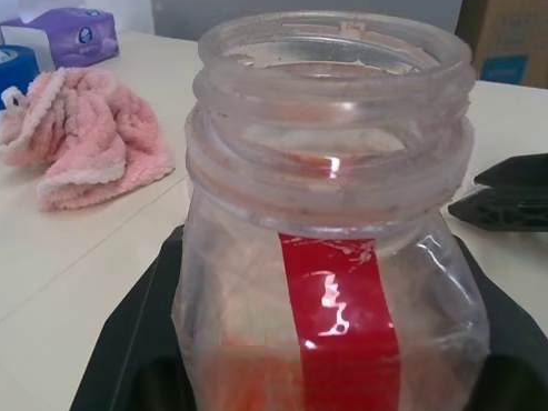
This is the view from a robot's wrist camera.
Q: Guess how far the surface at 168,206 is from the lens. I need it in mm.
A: It's 328 mm away.
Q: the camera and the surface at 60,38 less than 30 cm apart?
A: No.
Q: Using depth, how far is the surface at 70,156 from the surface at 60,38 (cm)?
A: My estimate is 32.8 cm.
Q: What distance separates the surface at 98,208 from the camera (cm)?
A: It's roughly 32.3 cm from the lens.
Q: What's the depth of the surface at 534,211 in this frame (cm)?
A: 25.7 cm from the camera.
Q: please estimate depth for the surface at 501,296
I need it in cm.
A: The camera is 7.2 cm from the surface at 501,296.
